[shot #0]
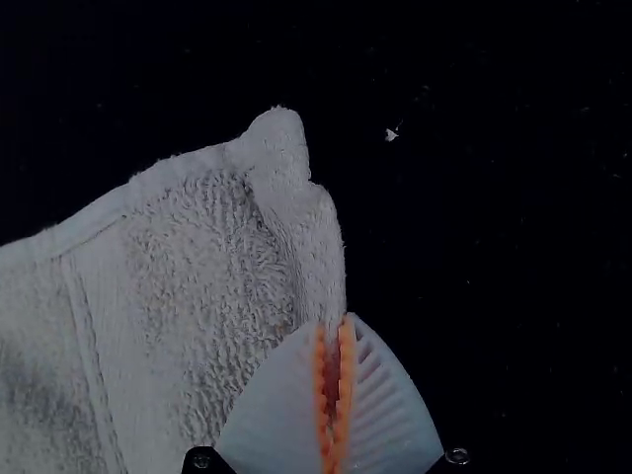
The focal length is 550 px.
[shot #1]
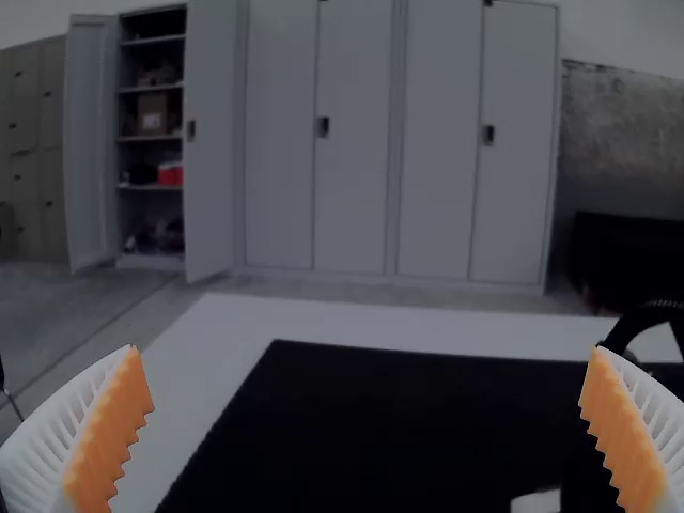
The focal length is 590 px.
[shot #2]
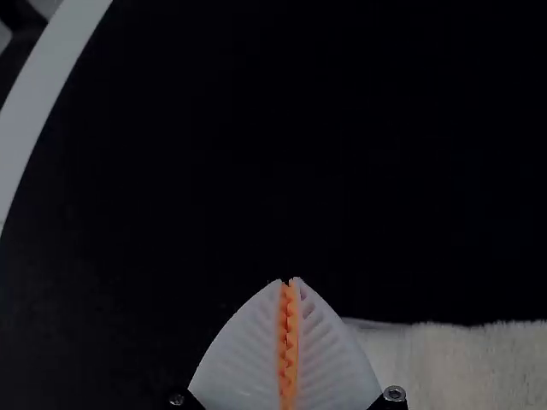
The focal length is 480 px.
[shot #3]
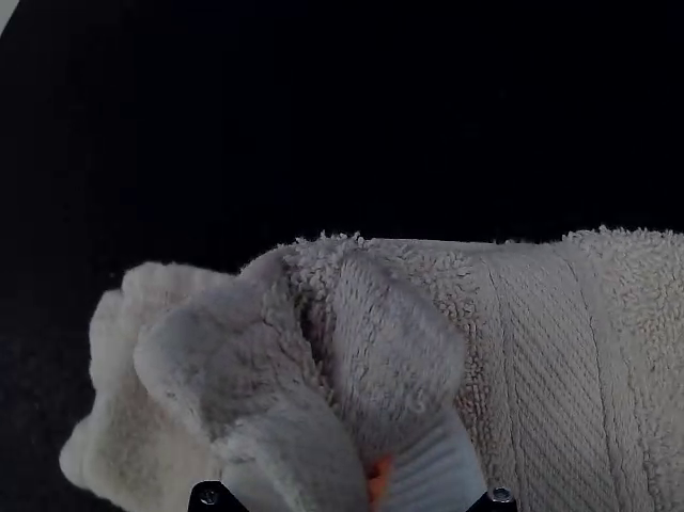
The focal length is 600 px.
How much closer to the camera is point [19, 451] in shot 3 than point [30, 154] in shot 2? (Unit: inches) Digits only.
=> 8.8
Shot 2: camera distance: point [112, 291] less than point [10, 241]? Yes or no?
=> yes
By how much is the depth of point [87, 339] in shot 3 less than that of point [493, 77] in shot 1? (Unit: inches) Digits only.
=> 118.6
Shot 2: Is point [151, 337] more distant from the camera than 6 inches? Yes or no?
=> yes
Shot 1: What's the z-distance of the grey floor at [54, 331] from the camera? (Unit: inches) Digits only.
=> 106.6
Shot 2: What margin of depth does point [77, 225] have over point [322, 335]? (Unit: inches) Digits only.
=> 10.7
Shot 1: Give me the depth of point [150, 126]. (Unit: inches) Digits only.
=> 145.3
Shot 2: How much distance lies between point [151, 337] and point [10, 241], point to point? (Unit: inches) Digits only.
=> 9.5
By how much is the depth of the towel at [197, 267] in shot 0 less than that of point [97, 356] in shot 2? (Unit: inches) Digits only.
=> 8.0
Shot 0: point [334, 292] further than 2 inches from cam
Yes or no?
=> yes
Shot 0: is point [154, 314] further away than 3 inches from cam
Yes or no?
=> yes
